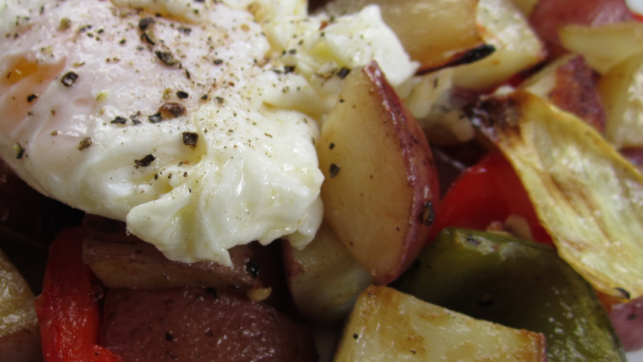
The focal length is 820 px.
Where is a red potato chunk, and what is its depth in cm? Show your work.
Location: (376, 176)
Edge pixels: (361, 69), (391, 281)
Size in pixels = sqrt((391 - 361)^2 + (281 - 69)^2) = 214 px
Real size ≈ 3.8 cm
Depth = focal length * real size / size in pixels = 820 * 3.8 / 214 = 14.6 cm
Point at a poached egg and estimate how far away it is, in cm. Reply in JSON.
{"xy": [164, 97], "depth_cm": 15.1}
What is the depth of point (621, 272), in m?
0.153
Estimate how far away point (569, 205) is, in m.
0.161
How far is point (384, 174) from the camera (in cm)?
14.7
